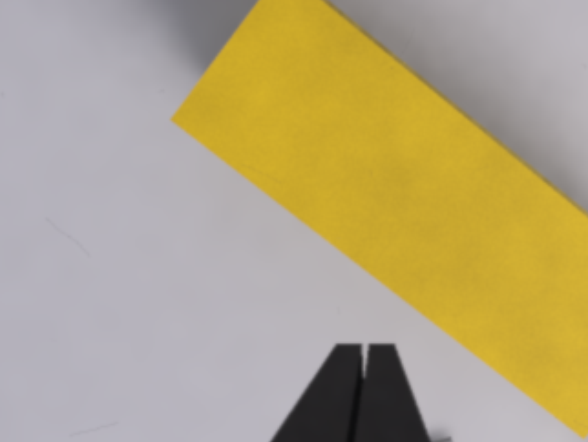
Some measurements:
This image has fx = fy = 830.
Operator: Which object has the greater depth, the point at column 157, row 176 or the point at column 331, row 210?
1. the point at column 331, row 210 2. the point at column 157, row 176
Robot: 2
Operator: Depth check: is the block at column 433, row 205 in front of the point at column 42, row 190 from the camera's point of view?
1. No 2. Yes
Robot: 2
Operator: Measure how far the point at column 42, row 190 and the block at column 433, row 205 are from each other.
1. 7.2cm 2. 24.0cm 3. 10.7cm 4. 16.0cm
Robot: 4
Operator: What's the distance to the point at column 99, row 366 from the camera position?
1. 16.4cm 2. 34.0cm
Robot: 2
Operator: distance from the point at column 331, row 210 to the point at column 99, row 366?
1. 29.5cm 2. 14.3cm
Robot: 2
